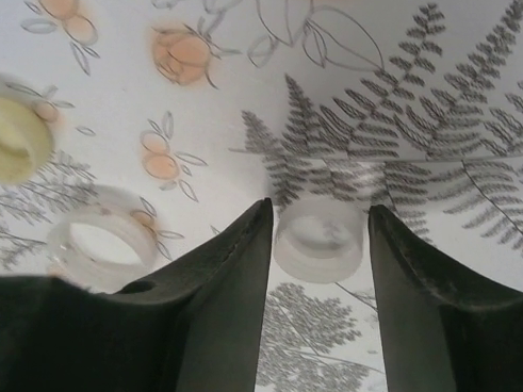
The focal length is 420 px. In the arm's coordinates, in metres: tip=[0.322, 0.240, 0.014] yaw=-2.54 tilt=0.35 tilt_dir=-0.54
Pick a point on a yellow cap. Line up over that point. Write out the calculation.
Yellow cap: pixel (16, 137)
Spot straight below the gripper: (320, 207)
Gap right in the picture ≈ -0.112 m
Gap up in the picture ≈ 0.020 m
Picture right, in the arm's axes = (cos(yaw), sin(yaw)) = (cos(-2.54), sin(-2.54)) = (-0.824, -0.566)
Picture up, in the arm's axes = (-sin(yaw), cos(yaw)) = (0.566, -0.824)
Move = gap right · picture right + gap up · picture up = -0.112 · (-0.824, -0.566) + 0.020 · (0.566, -0.824) = (0.104, 0.047) m
Target = tip + move = (0.322, 0.240) + (0.104, 0.047) = (0.426, 0.287) m
Length of the move = √(0.104² + 0.047²) = 0.114 m
Lined up already (within 0.02 m)? 0.114 ≥ 0.02, so no
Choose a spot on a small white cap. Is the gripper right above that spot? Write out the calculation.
Small white cap: pixel (319, 233)
Spot straight below the gripper: (320, 207)
Gap right in the picture ≈ -0.001 m
Gap up in the picture ≈ -0.012 m
Picture right, in the arm's axes = (cos(yaw), sin(yaw)) = (cos(-2.54), sin(-2.54)) = (-0.824, -0.566)
Picture up, in the arm's axes = (-sin(yaw), cos(yaw)) = (0.566, -0.824)
Move = gap right · picture right + gap up · picture up = -0.001 · (-0.824, -0.566) + (-0.012) · (0.566, -0.824) = (-0.006, 0.010) m
Target = tip + move = (0.322, 0.240) + (-0.006, 0.010) = (0.316, 0.250) m
Length of the move = √((-0.006)² + 0.010²) = 0.012 m
Lined up (within 0.02 m)? 0.012 < 0.02, so yes
